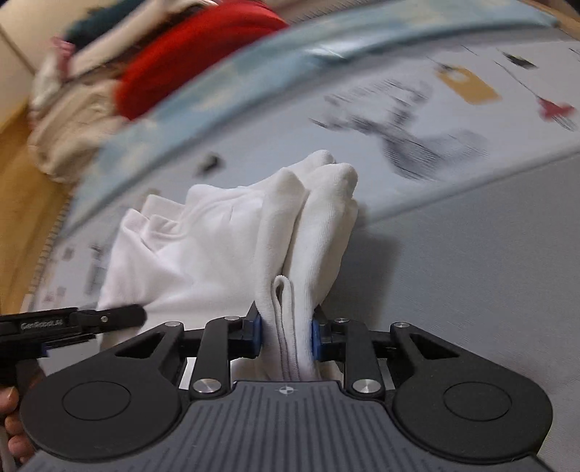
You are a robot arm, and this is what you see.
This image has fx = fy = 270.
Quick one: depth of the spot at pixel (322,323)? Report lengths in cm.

About 10.4 cm.

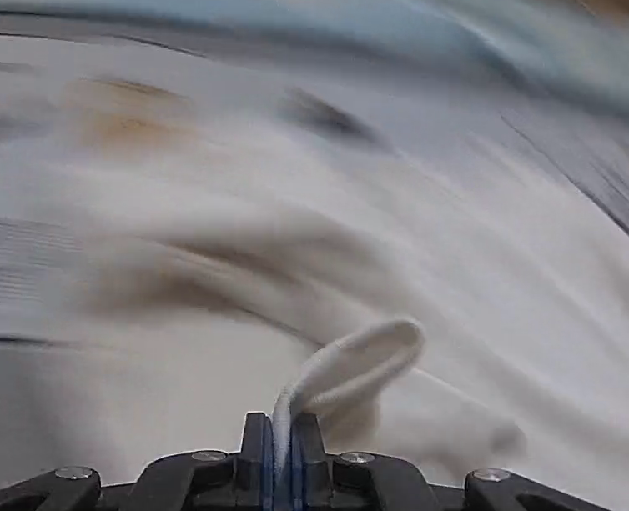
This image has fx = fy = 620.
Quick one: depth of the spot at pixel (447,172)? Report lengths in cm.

About 51.2 cm.

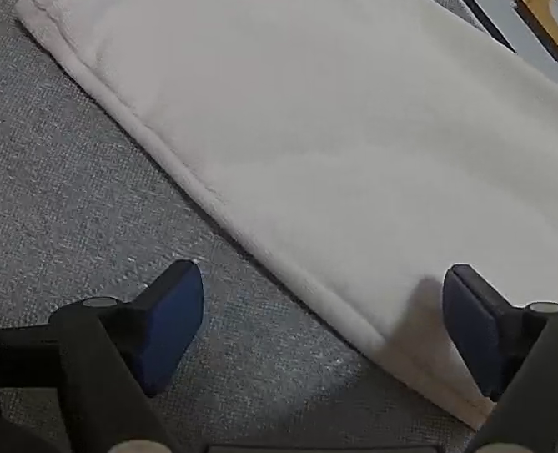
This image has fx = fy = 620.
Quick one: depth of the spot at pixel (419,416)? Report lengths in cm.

About 17.0 cm.

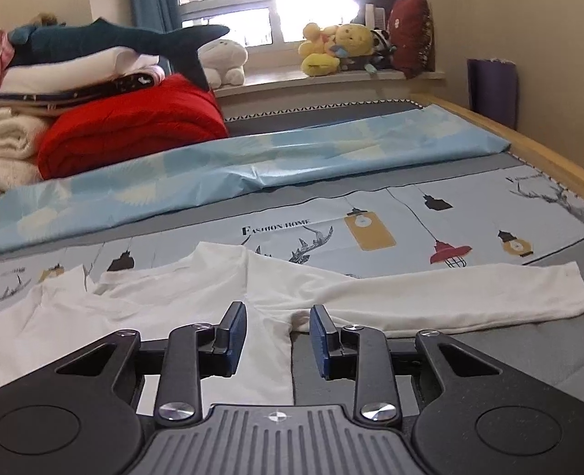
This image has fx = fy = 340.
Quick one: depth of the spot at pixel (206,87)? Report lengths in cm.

About 102.4 cm.

